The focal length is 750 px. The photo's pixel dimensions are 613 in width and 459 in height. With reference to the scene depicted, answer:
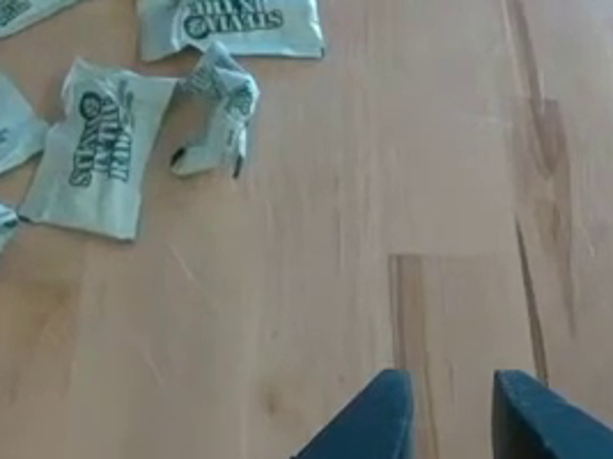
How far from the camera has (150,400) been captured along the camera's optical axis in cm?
20.1

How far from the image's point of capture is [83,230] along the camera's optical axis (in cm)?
22.1

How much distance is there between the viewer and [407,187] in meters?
0.241

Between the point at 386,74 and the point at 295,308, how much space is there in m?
0.093

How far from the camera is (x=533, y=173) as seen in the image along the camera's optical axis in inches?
9.81

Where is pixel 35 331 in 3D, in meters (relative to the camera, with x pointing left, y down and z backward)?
(0.071, 0.027, -0.206)

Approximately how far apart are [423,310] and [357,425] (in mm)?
141

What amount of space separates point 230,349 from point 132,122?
0.249ft

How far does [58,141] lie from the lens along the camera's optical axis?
0.755ft

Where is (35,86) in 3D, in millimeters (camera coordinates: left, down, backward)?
(81, -43, -242)

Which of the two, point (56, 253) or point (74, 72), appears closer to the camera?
point (56, 253)

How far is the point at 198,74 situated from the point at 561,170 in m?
0.123

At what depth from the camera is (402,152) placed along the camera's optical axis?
24.7 centimetres

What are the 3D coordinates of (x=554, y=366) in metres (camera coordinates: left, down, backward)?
(-0.075, 0.041, -0.217)

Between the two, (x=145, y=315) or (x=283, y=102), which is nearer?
(x=145, y=315)

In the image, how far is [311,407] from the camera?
204mm

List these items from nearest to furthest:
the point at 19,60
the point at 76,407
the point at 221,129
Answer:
the point at 76,407 → the point at 221,129 → the point at 19,60

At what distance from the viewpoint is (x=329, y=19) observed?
0.269 m

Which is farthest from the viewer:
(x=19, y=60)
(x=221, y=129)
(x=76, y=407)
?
(x=19, y=60)

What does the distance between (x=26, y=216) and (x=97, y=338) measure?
41mm

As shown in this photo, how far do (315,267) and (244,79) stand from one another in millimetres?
60

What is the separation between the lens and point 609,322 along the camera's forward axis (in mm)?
226

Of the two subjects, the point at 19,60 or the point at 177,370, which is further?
the point at 19,60
